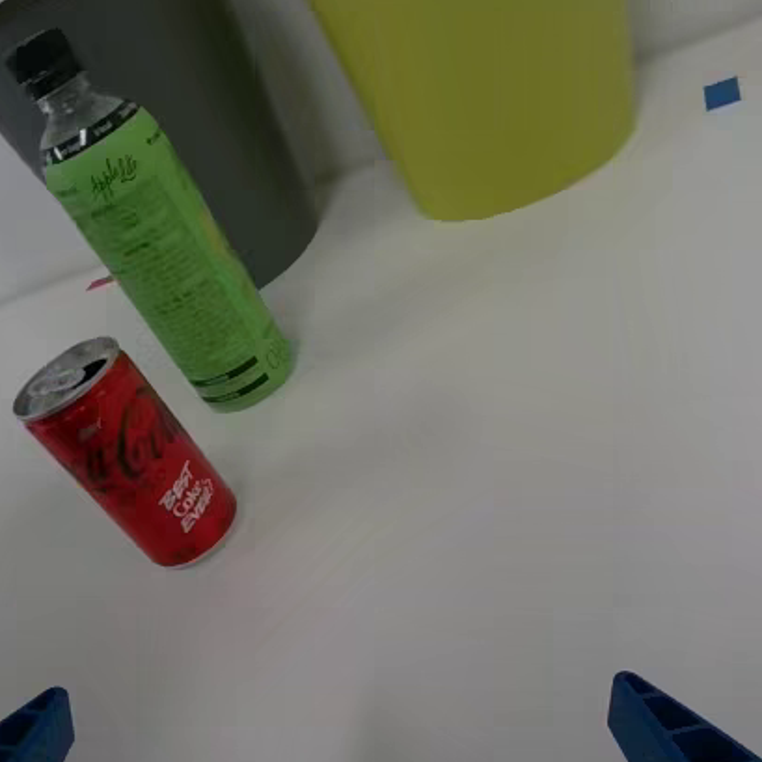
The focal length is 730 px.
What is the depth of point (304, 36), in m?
0.56
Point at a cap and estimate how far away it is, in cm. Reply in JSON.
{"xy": [41, 64], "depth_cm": 32.8}
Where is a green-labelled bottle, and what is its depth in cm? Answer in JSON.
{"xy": [125, 187], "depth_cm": 35.1}
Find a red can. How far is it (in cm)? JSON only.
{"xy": [94, 410], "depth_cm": 29.8}
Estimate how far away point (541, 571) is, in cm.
26.5
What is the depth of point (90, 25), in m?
0.42
